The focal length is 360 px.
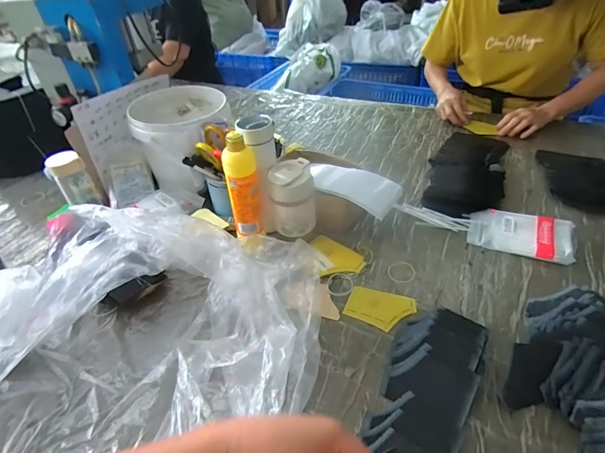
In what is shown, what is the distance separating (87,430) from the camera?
0.442 m

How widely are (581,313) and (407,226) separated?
1.037 ft

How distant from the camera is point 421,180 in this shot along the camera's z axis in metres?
0.837

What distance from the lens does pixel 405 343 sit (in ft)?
1.647

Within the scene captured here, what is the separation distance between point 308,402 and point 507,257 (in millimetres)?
439

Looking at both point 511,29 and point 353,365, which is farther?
point 511,29

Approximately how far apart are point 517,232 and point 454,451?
16.25 inches

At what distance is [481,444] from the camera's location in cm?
42.3

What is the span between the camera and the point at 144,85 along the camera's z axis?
86.9 centimetres

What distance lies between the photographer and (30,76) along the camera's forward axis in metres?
0.844

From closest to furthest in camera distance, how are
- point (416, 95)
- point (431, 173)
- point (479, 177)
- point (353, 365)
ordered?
point (353, 365)
point (479, 177)
point (431, 173)
point (416, 95)

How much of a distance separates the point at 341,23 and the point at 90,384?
238.9 centimetres

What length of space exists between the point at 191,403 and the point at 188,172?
44.4 centimetres

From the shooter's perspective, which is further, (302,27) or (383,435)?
(302,27)

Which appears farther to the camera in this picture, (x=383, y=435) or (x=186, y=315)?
(x=186, y=315)

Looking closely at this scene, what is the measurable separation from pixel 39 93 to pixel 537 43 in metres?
1.260

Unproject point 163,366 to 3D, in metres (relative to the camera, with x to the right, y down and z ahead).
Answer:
(-0.193, 0.195, 0.499)

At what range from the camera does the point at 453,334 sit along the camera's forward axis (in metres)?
0.504

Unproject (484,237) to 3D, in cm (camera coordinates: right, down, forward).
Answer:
(33.8, 2.1, 66.7)

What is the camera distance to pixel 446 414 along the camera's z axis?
17.41 inches

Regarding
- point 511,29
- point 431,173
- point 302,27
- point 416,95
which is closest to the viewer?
point 431,173

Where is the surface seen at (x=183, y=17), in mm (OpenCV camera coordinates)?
(-438, -772, 1319)

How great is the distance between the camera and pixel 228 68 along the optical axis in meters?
2.484
